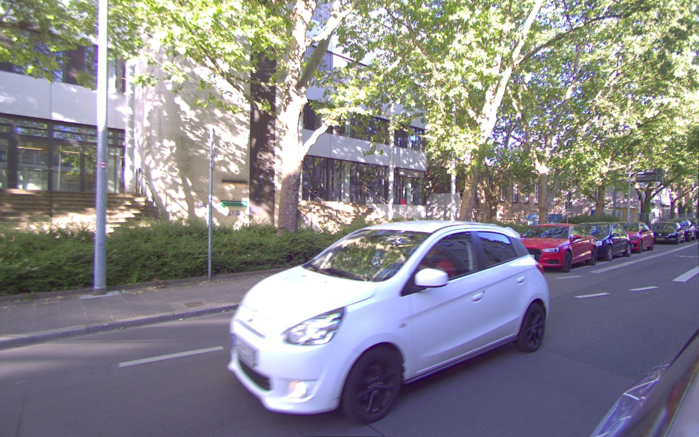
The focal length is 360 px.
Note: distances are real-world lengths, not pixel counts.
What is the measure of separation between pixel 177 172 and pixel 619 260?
688 inches

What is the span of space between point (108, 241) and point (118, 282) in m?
1.49

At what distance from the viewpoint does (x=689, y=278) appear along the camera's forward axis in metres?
9.11

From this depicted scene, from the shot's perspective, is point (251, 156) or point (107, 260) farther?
point (251, 156)

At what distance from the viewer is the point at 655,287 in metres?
7.95

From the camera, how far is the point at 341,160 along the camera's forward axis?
27238mm

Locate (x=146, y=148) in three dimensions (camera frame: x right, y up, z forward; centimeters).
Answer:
(-840, 268, 1528)

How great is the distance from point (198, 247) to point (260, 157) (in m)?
9.75

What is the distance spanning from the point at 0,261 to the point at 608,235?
17.8 metres

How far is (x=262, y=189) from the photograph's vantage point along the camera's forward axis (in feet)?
57.7

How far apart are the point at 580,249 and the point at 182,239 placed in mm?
11521

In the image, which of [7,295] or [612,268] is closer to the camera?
[7,295]

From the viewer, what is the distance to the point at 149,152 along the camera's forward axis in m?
15.2

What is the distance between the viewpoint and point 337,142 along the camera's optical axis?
87.3 feet

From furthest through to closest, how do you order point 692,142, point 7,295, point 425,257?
point 692,142
point 7,295
point 425,257

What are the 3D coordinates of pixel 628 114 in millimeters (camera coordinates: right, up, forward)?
(15866, 5351, 20212)

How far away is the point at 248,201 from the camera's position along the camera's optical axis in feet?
56.2

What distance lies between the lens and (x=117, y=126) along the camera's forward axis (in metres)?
17.8

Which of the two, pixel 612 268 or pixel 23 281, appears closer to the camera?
pixel 23 281

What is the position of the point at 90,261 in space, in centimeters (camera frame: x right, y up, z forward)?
(-496, -89, 705)

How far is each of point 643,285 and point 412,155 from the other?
24.7 meters

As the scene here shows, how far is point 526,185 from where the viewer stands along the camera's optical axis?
45601 mm

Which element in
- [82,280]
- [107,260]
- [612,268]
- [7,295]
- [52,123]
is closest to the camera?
[7,295]
